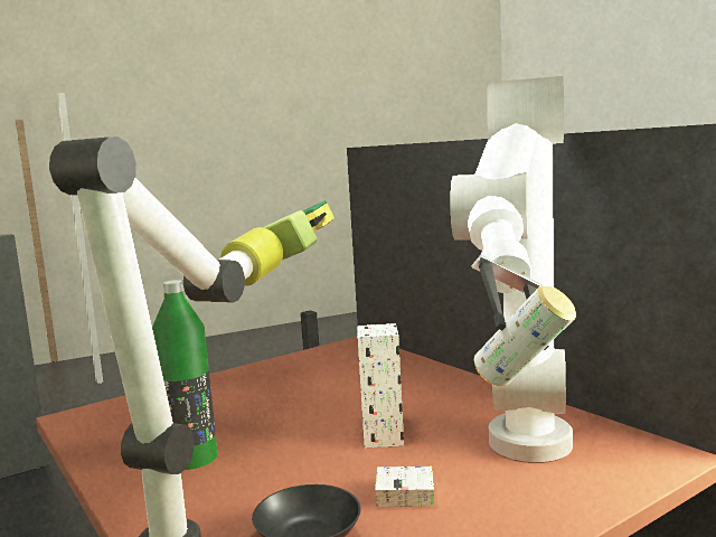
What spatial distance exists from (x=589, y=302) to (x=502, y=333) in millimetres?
474

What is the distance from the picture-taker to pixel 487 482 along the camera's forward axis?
1.009 metres

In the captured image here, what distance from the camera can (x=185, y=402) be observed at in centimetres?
108.1

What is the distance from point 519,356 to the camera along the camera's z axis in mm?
789

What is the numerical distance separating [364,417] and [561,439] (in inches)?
12.59

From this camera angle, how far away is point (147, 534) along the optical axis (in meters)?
0.855

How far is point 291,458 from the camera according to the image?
112.4cm

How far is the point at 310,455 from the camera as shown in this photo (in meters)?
1.128

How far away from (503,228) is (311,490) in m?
0.464

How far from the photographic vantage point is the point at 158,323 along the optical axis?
1.073m

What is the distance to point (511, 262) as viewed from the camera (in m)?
0.893

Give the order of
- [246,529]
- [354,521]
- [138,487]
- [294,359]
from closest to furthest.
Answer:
1. [354,521]
2. [246,529]
3. [138,487]
4. [294,359]

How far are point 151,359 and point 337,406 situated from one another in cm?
61.2

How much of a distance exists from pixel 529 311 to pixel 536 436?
15.26 inches

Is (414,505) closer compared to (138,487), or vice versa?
(414,505)

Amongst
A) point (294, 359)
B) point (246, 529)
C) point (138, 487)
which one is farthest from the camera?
point (294, 359)

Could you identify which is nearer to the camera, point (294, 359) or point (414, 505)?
point (414, 505)

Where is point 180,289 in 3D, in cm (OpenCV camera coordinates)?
(-29.1, 3.4, 108.5)

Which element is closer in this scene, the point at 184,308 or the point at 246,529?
the point at 246,529

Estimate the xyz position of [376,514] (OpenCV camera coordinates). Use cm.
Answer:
(2.6, 34.6, 93.9)

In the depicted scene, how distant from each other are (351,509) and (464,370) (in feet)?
2.150

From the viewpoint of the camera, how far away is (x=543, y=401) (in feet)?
3.460

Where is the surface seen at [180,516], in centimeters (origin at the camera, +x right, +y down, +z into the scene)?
(-22.6, 31.6, 84.1)
